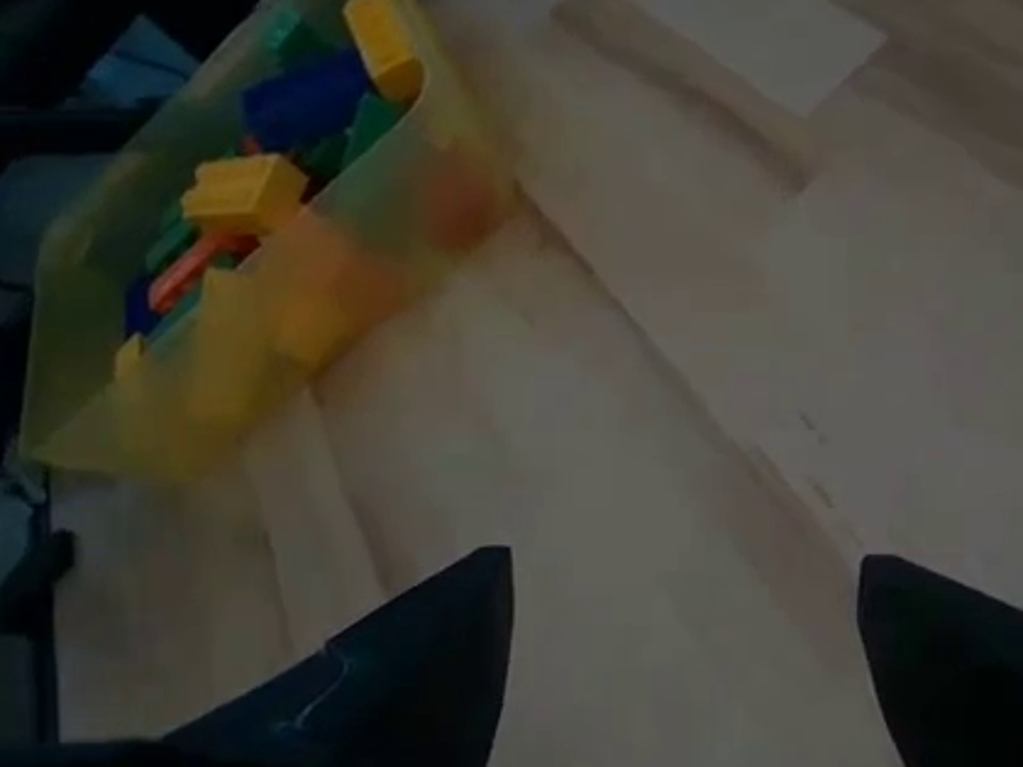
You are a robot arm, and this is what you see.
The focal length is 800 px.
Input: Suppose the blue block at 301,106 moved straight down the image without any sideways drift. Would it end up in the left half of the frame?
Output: yes
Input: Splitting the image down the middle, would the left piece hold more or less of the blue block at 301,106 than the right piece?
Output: more
